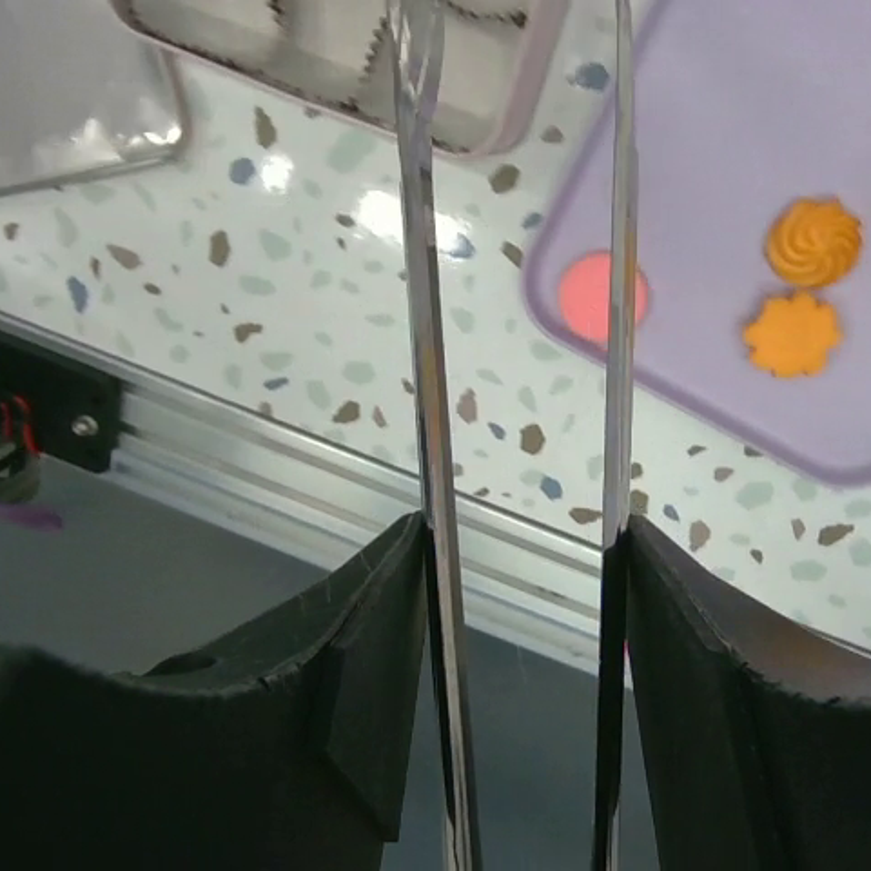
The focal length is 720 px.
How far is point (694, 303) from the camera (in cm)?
35.7
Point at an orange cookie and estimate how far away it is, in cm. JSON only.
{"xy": [813, 240], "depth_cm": 32.4}
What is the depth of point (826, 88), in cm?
30.9
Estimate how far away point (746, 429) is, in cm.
37.9
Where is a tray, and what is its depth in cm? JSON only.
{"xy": [51, 98], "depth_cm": 37.3}
